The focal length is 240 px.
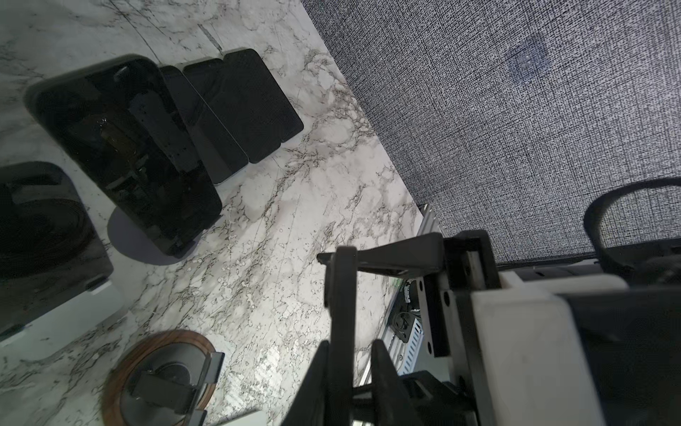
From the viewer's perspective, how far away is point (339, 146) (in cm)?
52.8

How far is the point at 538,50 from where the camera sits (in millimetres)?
473

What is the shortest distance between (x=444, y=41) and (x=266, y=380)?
689mm

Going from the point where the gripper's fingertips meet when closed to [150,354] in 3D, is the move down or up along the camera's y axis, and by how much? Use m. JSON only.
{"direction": "down", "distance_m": 0.075}

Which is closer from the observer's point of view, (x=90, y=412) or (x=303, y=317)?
(x=90, y=412)

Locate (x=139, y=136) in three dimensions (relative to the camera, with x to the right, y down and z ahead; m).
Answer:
(-0.148, -0.054, 0.167)

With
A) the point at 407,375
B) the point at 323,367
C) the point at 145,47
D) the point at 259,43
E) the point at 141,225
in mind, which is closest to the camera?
the point at 323,367

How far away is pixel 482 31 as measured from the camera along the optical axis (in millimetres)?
494

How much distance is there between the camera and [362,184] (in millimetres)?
555

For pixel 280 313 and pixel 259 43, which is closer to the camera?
pixel 280 313

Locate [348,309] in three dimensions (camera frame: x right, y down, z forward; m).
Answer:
(0.000, 0.026, 0.072)

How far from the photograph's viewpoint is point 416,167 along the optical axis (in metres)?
0.730

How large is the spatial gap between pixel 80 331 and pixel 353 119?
554 millimetres

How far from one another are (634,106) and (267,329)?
2.462ft

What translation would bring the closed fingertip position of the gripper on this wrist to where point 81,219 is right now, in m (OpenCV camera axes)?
(-0.166, -0.051, 0.053)

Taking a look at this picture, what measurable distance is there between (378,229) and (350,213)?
90mm

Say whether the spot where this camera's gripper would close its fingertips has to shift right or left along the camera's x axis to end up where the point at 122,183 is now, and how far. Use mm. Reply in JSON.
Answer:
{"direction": "left", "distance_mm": 160}

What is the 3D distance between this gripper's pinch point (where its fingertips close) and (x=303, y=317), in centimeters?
30.1

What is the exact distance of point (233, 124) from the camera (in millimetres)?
357

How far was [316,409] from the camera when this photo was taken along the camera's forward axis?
6.2 centimetres

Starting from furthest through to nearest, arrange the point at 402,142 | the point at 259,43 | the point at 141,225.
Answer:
1. the point at 402,142
2. the point at 259,43
3. the point at 141,225

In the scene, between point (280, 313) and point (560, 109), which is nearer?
point (280, 313)

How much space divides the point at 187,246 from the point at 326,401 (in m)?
0.229

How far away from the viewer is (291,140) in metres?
0.439

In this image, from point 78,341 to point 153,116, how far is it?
8.00 inches

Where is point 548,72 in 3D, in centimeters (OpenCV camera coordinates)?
(40.0, -27.7, 48.2)

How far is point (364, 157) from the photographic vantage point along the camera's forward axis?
586 mm
